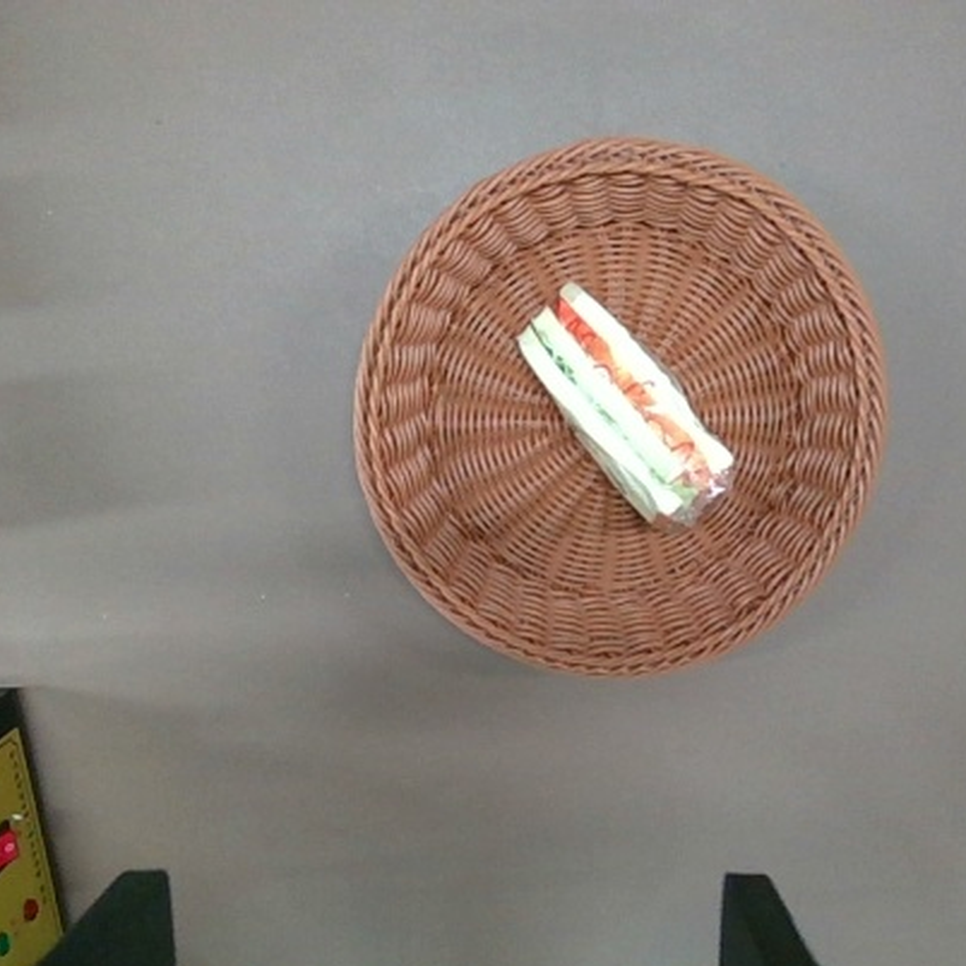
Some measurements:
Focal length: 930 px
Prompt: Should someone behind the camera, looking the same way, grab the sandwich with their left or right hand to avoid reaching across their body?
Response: right

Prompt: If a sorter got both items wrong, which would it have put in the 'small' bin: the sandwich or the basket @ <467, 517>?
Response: the basket

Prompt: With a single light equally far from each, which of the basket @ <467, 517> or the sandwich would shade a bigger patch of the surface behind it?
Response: the basket

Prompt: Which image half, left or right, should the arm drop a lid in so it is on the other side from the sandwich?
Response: left

